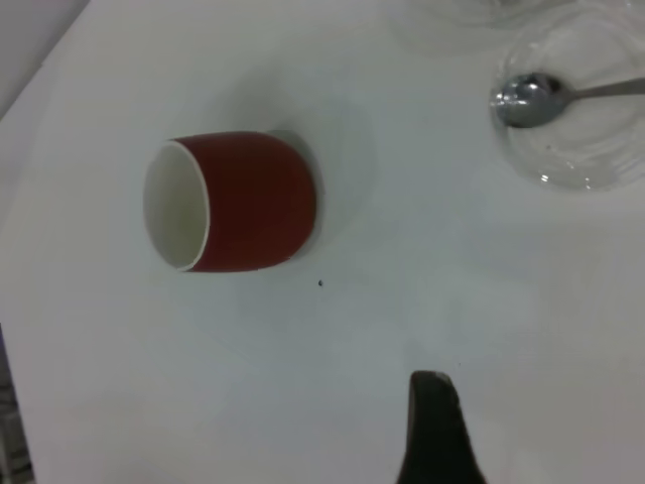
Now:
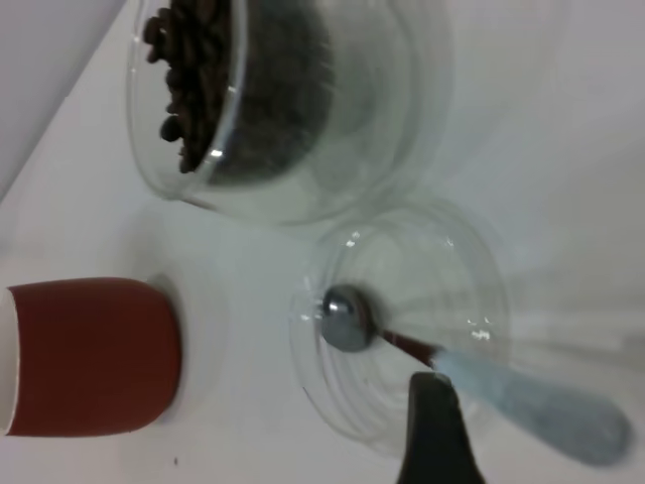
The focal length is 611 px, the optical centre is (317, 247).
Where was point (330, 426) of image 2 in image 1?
[511, 195]
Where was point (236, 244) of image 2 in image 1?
[377, 79]
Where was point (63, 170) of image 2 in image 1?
[109, 68]
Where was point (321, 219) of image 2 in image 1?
[486, 30]
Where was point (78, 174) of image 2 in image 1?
[134, 67]
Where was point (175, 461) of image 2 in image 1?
[320, 283]
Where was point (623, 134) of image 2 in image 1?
out of view
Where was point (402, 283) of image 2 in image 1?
[584, 60]
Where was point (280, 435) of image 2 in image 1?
[452, 220]
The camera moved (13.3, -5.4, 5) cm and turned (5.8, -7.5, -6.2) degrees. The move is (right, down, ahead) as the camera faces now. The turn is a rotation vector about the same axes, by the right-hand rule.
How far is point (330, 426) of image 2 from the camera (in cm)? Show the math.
Same point in image 1: (511, 195)
Lens distortion: small
Without the rotation = (511, 195) rotated by (-5.8, 7.5, 6.2) degrees = (604, 283)
Parallax in x = 604 - 330 = 274 px
Pixels from centre = 604 - 317 = 287 px
Depth = (focal length · move right - pixels from centre · move ahead) / parallax = (611 · 13.3 - 287 · 5) / 274 = (8126.3 - 1435) / 274 = 6691.3 / 274 = 24.4 cm
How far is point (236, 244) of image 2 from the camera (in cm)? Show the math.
Same point in image 1: (377, 79)
Lens distortion: small
Without the rotation = (377, 79) rotated by (-5.8, 7.5, 6.2) degrees = (472, 153)
Parallax in x = 472 - 236 = 236 px
Pixels from centre = 472 - 317 = 155 px
Depth = (focal length · move right - pixels from centre · move ahead) / parallax = (611 · 13.3 - 155 · 5) / 236 = (8126.3 - 775) / 236 = 7351.3 / 236 = 31.1 cm
